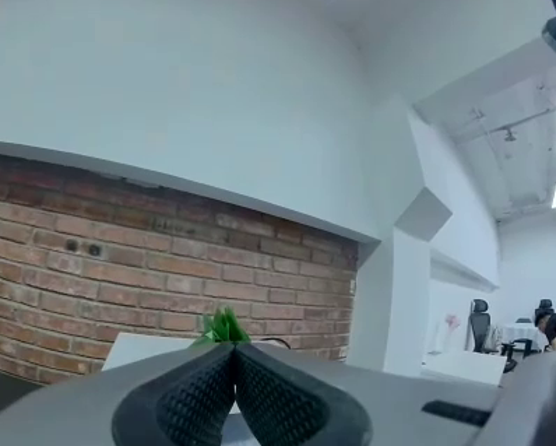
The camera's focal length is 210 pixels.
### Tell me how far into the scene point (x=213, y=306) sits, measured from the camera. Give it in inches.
Approximately 23.9 in.

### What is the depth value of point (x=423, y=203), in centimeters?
That's 89.0 cm.

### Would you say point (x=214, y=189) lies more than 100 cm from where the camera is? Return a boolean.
false

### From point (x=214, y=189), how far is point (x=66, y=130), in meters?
Best guess: 0.431 m.

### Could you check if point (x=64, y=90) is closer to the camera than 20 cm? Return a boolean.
false

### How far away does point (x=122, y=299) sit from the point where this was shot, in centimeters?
Its depth is about 46.1 cm.

